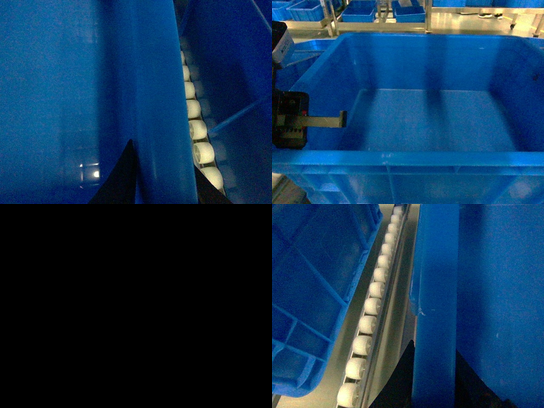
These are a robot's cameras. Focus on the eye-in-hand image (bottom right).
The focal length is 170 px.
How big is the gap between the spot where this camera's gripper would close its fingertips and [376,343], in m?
0.19

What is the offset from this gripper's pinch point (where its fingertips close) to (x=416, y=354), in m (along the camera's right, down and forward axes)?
(-0.007, -0.005, -0.031)

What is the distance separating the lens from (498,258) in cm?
22.8

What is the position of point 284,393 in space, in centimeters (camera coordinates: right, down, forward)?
(-14.5, 9.6, 19.5)

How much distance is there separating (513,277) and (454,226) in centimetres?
18.3

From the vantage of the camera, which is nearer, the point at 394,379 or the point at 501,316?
the point at 394,379

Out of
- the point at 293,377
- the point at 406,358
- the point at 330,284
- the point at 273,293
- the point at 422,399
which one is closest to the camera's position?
the point at 422,399

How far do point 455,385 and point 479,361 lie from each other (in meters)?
0.15

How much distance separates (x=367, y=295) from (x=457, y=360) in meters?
0.26

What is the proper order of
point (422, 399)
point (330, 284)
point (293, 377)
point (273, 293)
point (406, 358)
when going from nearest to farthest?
point (422, 399), point (406, 358), point (273, 293), point (293, 377), point (330, 284)

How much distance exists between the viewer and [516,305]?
0.21 meters

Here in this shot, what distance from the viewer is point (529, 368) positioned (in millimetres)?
195

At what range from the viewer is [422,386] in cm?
6.3

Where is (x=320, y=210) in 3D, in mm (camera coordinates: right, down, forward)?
(-114, -124, 213)

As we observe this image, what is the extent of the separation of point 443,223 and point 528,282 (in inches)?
7.69

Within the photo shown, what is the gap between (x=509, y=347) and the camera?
0.20 meters

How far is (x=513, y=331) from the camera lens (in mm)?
206

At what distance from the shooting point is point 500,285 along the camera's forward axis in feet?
0.72

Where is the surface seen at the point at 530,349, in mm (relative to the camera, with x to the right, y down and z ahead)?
(140, 46, 201)

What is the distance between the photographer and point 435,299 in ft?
0.23

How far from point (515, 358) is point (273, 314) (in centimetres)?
26.0

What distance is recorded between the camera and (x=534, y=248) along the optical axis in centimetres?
22.8

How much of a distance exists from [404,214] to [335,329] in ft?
1.14

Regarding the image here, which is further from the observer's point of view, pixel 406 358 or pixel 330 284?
pixel 330 284

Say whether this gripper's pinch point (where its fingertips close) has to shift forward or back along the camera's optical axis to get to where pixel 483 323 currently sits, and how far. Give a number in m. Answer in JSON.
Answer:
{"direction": "forward", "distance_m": 0.109}

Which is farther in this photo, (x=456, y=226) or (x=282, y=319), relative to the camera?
(x=282, y=319)

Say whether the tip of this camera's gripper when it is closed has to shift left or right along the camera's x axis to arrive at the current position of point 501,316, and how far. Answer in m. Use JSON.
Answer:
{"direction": "right", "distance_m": 0.102}
